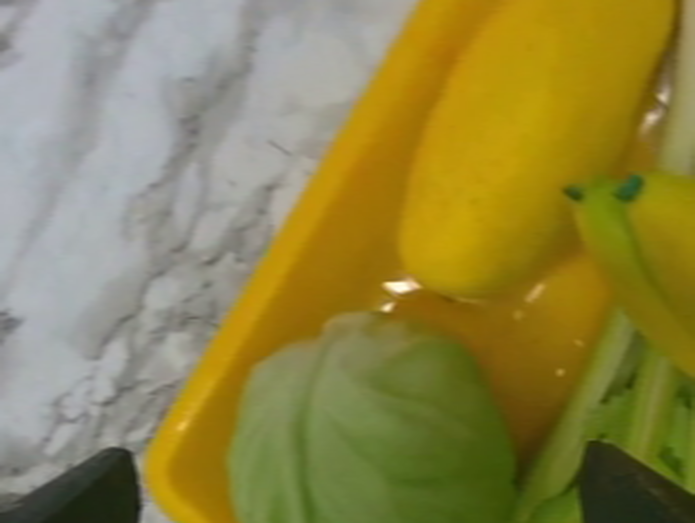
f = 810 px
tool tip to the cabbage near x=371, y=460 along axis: 5 cm.
